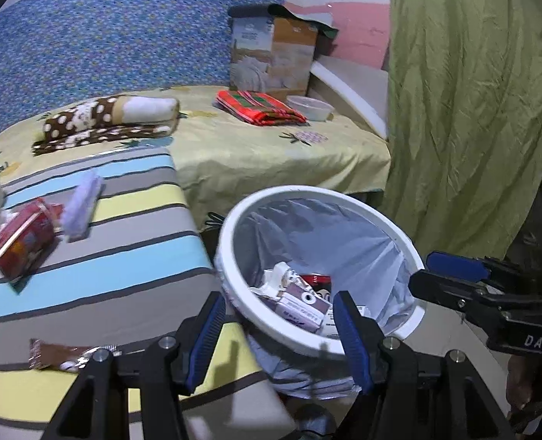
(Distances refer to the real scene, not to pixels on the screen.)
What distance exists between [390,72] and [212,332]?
1.030 metres

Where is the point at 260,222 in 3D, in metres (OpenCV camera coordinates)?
(-0.013, 0.003, 0.314)

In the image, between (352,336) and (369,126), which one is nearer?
(352,336)

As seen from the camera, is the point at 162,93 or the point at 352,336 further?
the point at 162,93

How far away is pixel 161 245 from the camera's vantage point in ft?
0.710

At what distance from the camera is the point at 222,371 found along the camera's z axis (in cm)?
13.8

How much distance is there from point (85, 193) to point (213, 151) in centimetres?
39.0

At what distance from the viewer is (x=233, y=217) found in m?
0.259

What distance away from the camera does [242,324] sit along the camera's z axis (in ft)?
0.598

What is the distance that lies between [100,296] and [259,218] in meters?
0.209

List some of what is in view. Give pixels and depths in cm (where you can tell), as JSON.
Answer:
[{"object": "blanket", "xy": [102, 121], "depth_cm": 53.7}, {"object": "folded cloth", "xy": [260, 107], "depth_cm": 84.9}, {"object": "bed sheet", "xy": [265, 153], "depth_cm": 62.4}, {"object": "red pack", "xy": [24, 241]}, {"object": "bin", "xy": [361, 207], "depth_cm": 33.0}, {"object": "pale purple wrapper", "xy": [81, 208], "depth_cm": 20.0}]

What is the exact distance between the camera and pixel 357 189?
845 millimetres

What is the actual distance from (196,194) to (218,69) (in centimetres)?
112.0

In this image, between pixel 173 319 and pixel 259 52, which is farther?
pixel 259 52

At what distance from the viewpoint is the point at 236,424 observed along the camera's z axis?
0.109m

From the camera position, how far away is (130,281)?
0.178m

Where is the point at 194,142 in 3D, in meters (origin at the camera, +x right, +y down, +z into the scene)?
(-0.206, -0.212, 0.601)

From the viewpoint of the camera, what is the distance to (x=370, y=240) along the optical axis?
0.324m
